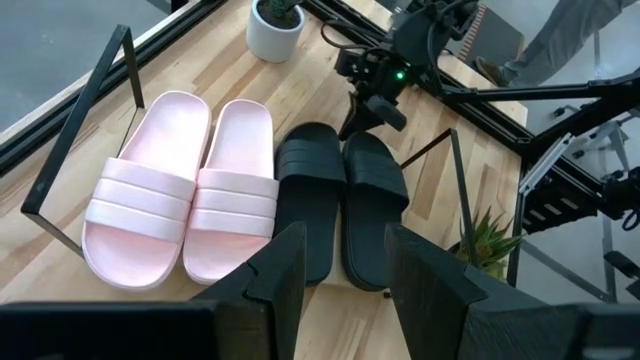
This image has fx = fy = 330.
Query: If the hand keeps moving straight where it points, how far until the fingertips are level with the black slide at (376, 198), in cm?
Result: 33.0
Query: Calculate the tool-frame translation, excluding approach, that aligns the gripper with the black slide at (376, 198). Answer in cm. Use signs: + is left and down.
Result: [-6.6, 12.3]
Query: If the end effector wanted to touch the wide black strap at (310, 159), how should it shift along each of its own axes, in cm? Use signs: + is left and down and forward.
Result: [2.7, 6.2, 31.6]
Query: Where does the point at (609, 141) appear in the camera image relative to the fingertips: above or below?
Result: above
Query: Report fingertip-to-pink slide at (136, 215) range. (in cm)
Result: 29.9
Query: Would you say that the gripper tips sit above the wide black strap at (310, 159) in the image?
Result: no
